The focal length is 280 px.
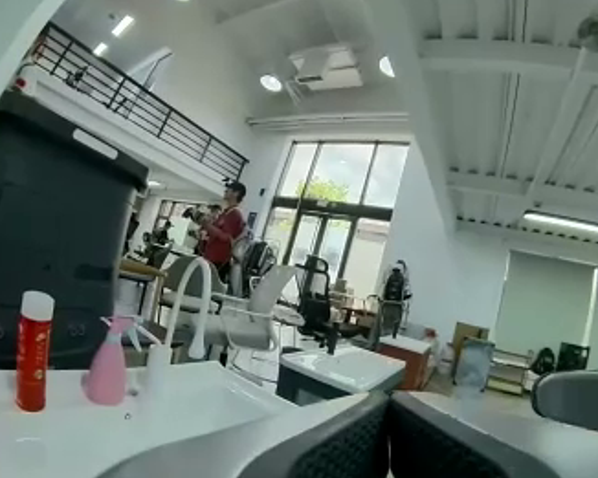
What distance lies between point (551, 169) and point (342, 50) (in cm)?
466.2

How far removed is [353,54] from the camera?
519.2 centimetres

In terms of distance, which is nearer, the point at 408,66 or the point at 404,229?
the point at 408,66

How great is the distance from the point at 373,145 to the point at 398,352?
549.5 cm

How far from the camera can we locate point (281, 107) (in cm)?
733.0

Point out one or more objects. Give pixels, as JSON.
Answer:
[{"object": "spray bottle", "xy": [105, 363]}]

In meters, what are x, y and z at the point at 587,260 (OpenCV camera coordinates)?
(4.940, 0.297, 3.127)

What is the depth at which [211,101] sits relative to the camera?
6.666 meters

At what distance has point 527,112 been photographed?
1.684 m

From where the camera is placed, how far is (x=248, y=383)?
2.673 ft

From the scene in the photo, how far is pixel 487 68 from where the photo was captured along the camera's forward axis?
4.554 feet

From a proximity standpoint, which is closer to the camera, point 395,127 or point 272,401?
point 272,401

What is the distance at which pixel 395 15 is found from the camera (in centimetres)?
129.9

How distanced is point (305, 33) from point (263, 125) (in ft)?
9.470

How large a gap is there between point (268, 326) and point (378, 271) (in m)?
4.168

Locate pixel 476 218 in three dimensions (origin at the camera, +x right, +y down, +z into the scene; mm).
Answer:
(3139, -423, 4310)

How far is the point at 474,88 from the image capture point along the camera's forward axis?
1767 mm

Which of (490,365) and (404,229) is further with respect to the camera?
(404,229)
